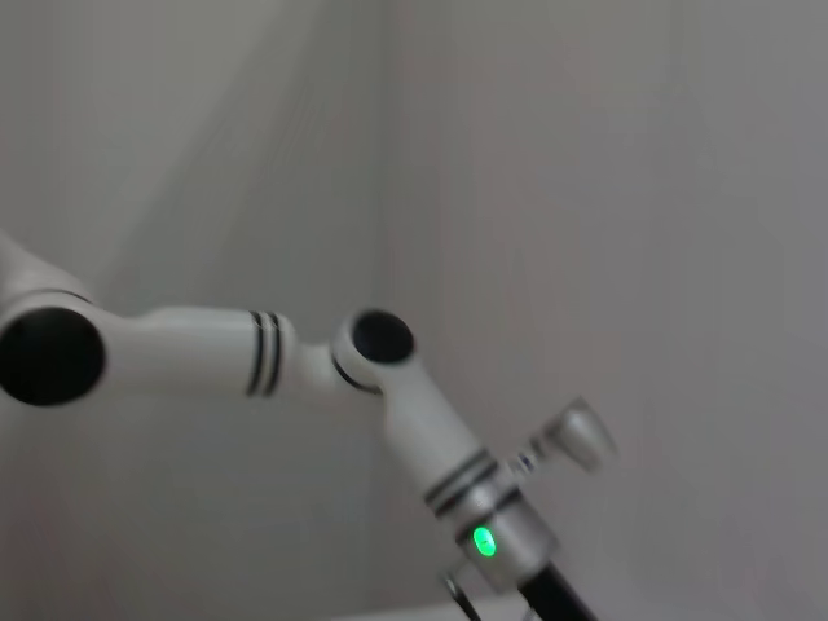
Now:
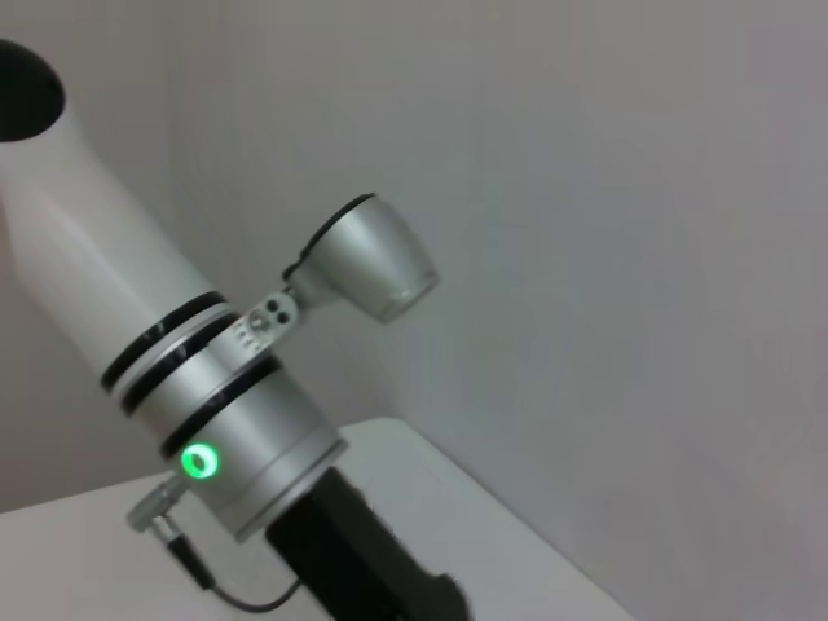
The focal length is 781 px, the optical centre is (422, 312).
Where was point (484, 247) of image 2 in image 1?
[657, 445]
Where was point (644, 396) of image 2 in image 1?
[794, 580]
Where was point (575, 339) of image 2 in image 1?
[735, 528]
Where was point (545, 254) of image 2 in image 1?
[709, 455]
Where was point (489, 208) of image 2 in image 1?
[662, 415]
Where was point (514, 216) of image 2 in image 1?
[683, 423]
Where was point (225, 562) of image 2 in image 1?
out of view
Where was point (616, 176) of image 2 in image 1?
[767, 401]
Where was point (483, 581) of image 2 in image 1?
out of view
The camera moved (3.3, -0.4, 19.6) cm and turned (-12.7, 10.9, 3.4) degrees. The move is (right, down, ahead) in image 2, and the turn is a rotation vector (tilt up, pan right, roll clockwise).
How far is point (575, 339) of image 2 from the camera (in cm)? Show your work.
Same point in image 1: (735, 528)
Lens distortion: small
Without the rotation = (735, 528) rotated by (12.7, -10.9, -3.4) degrees = (572, 330)
Parallax in y = 330 - 339 = -9 px, too small to triangulate
Depth ≈ 55.6 cm
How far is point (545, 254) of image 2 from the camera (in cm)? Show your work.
Same point in image 1: (709, 455)
Lens distortion: small
Without the rotation = (709, 455) rotated by (12.7, -10.9, -3.4) degrees = (549, 265)
Parallax in y = 265 - 254 = 11 px
Pixels from centre = 265 - 312 = -47 px
Depth = (focal length · move down - pixels from centre · move ahead) / parallax = (781 · (-0.4) - (-47) · 19.6) / 11 = (-312.4 - (-921.2)) / 11 = 608.8 / 11 = 55.3 cm
